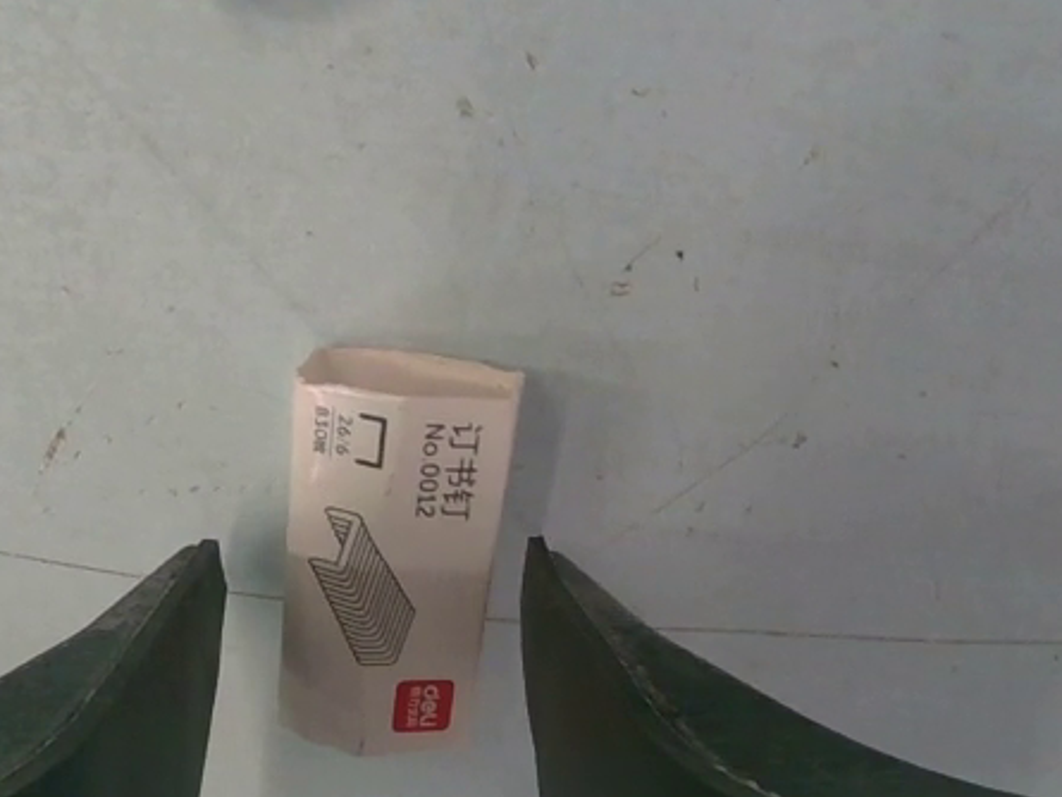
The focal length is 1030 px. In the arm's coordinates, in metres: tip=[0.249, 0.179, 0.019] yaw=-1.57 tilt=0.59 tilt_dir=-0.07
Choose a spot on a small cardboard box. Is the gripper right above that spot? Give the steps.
Small cardboard box: pixel (402, 414)
Going straight down, the gripper lands at: (367, 567)
Error right in the picture ≈ 0.003 m
Error up in the picture ≈ 0.026 m
Picture right, in the arm's axes = (cos(yaw), sin(yaw)) = (cos(-1.57), sin(-1.57)) = (0.001, -1.000)
Picture up, in the arm's axes = (-sin(yaw), cos(yaw)) = (1.000, 0.001)
Move = error right × picture right + error up × picture up = 0.003 × (0.001, -1.000) + 0.026 × (1.000, 0.001) = (0.026, -0.003) m
Target = tip + move = (0.249, 0.179) + (0.026, -0.003) = (0.275, 0.176) m
Length of the move = √(0.026² + (-0.003)²) = 0.026 m
Lined up (within 0.02 m)? 0.026 ≥ 0.02, so no
